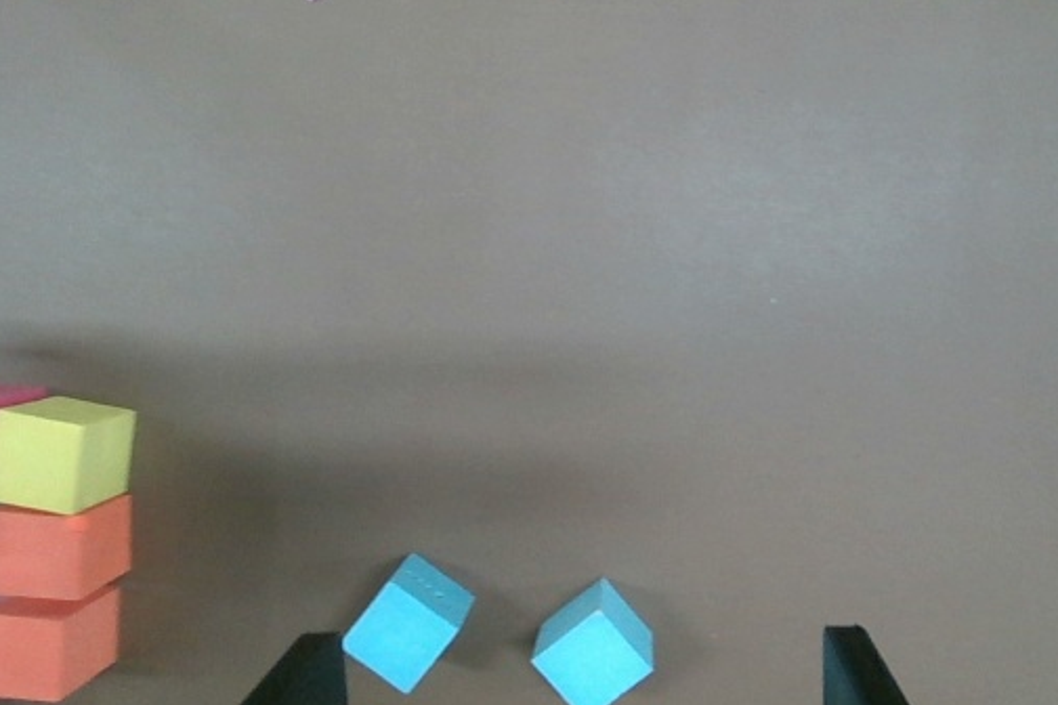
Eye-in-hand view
Horizontally in the image, is the light blue cube near (597, 649) on the left or the right of the yellow cube near (59, 456)?
Answer: right
The matte orange foam cube near (45, 554): which way does the light blue cube near (597, 649) have to move to get there, right or left?
Answer: left
Compared with the light blue cube near (597, 649), is the orange block near (40, 649) further right or left in the photo?
Answer: left
Check this for me: is the light blue cube near (597, 649) wider than 20 centimetres? True or false?
Answer: false
With the yellow cube near (59, 456) as the fixed target, is the light blue cube near (597, 649) moved down or up in the image?
Answer: up
Which vertical direction in the frame gets the yellow cube near (59, 456) over to the orange block near (40, 649)?
Answer: down
